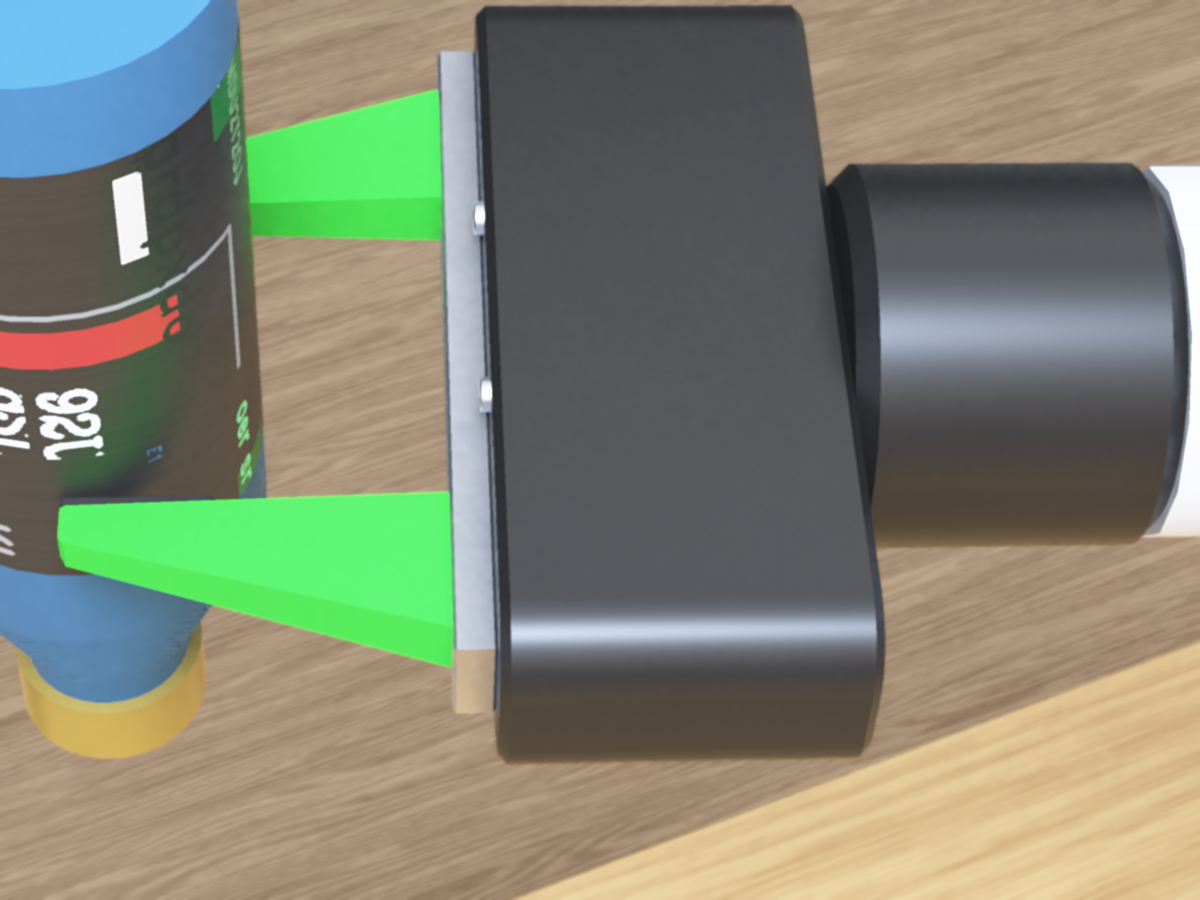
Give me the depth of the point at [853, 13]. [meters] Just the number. 2.20
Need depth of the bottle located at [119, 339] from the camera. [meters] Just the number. 0.40
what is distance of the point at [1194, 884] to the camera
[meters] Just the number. 0.79
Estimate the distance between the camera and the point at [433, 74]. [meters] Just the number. 2.13
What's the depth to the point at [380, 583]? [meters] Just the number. 0.42
